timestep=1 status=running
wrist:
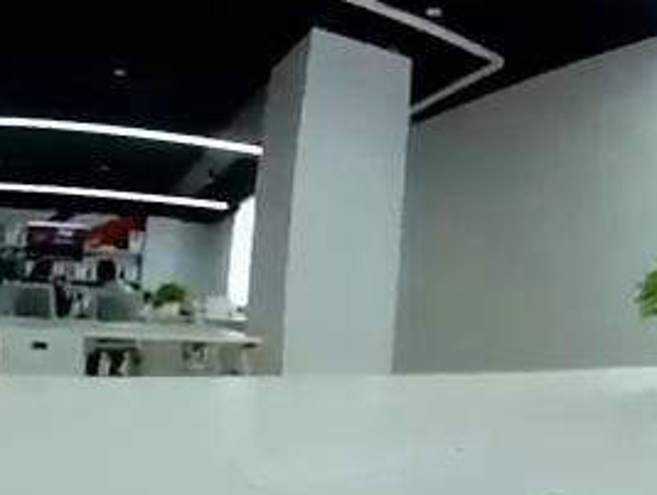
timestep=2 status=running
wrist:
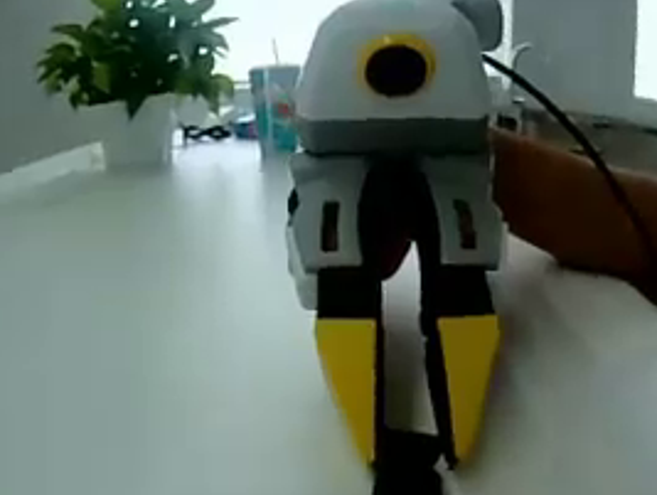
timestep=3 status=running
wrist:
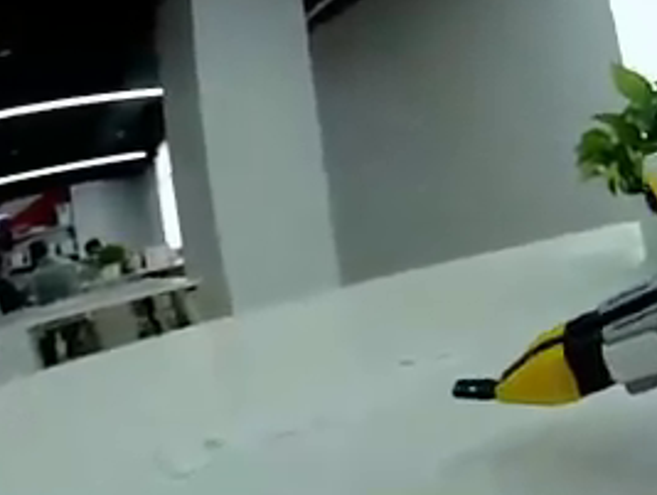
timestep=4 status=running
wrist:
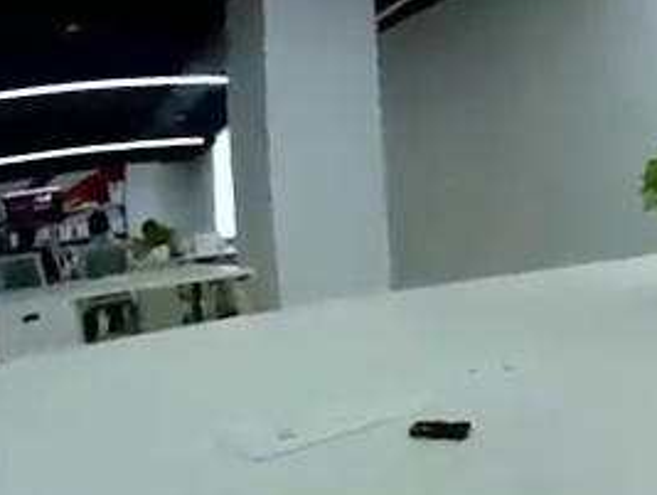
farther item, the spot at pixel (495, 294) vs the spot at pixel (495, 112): The spot at pixel (495, 112)
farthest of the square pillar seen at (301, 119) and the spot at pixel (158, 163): The spot at pixel (158, 163)
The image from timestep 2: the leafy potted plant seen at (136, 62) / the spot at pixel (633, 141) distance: 2.22m
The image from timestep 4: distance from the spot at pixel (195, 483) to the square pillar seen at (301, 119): 2.57m
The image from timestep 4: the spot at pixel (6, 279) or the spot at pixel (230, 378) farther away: The spot at pixel (6, 279)
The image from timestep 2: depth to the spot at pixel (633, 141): 2.14m
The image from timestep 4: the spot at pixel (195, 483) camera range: 0.31m
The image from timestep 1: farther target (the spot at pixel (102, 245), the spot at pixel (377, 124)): The spot at pixel (102, 245)
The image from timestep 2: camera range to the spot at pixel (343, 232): 0.20m
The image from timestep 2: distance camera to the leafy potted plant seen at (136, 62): 0.79m
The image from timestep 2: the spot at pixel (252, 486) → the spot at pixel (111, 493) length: 0.05m
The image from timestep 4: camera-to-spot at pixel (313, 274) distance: 2.79m
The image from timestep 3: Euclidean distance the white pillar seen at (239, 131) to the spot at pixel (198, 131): 0.22m
